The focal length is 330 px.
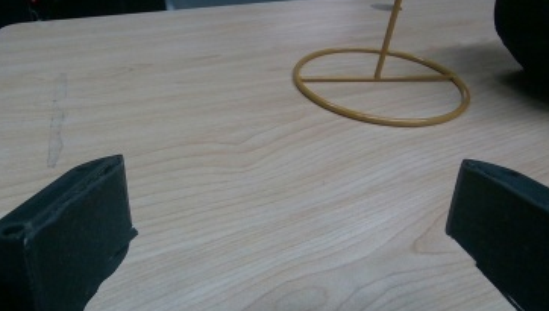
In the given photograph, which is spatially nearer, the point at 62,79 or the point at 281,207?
the point at 281,207

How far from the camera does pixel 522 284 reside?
0.244 feet

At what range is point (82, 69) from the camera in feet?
1.060

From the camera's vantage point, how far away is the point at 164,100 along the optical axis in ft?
0.913

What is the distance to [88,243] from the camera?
0.224ft

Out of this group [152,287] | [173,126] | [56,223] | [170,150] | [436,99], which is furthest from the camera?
[436,99]

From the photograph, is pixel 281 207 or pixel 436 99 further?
pixel 436 99

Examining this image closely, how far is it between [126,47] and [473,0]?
59.6 cm

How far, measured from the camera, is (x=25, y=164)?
8.11 inches

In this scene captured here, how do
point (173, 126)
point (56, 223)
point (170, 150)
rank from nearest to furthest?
point (56, 223), point (170, 150), point (173, 126)

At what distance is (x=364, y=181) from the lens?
20.8cm

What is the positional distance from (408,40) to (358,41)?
6.6 centimetres

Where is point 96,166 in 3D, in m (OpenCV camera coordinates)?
(-0.044, 0.003, 0.079)

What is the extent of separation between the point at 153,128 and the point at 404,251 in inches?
7.40

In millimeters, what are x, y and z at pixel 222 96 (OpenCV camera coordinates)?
(-46, -52, 288)

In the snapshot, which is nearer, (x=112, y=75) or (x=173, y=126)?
(x=173, y=126)

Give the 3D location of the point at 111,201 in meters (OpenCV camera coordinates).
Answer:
(-0.039, 0.011, 0.077)

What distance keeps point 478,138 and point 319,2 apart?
1.327ft

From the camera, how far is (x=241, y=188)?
198 mm

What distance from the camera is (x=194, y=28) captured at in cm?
43.9

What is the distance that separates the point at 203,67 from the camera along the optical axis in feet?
1.101

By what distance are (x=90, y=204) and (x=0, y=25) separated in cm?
151.3

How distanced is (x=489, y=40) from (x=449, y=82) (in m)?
0.173
